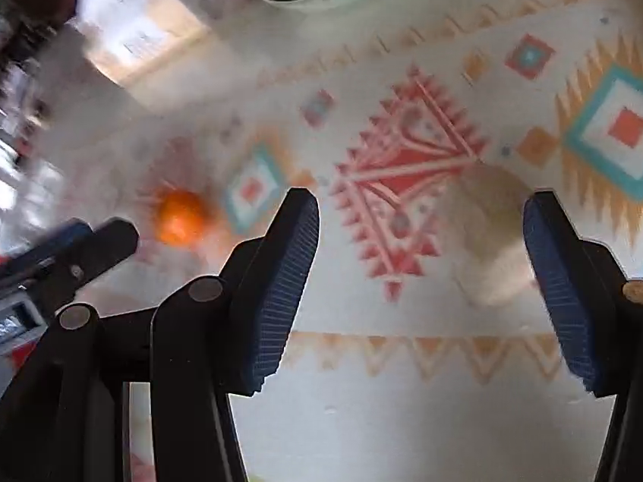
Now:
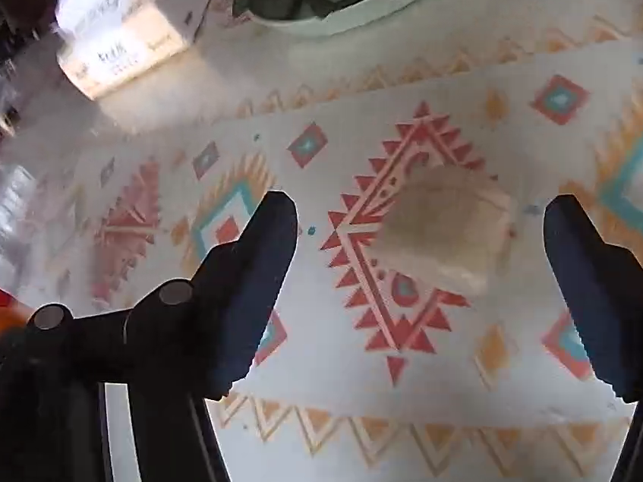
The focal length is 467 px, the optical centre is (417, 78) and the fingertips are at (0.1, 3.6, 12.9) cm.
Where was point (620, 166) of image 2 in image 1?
[579, 113]
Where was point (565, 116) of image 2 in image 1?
[535, 71]
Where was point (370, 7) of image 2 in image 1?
out of view
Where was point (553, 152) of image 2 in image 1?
[524, 103]
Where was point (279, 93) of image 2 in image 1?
[291, 66]
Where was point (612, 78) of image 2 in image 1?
[576, 36]
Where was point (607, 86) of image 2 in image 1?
[571, 44]
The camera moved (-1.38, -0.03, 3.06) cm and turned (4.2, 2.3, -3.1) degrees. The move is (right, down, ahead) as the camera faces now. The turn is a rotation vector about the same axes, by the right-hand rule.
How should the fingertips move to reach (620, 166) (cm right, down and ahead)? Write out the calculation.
Match in image 1: (579, 113)
Lens distortion: too large to triangulate
Depth ≈ 15.0 cm
Right of the camera ≈ 7.1 cm
Down from the camera ≈ 3.1 cm
Offset = (right, down, depth) - fingertips = (7.1, 3.1, 15.0) - (0.1, 3.6, 12.9) = (7.0, -0.5, 2.1) cm
Between the fingers? no
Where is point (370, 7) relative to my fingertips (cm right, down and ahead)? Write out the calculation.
Match in image 1: out of view, so can't triangulate
Depth ≈ 24.7 cm
Right of the camera = (x - centre x) × depth / focal length = (370 - 417) × 24.7 / 467 = -2.5 cm
Down from the camera = (y - centre y) × depth / focal length = (7 - 78) × 24.7 / 467 = -3.8 cm
Offset = (right, down, depth) - fingertips = (-2.5, -3.8, 24.7) - (0.1, 3.6, 12.9) = (-2.6, -7.4, 11.8) cm
Between the fingers? no
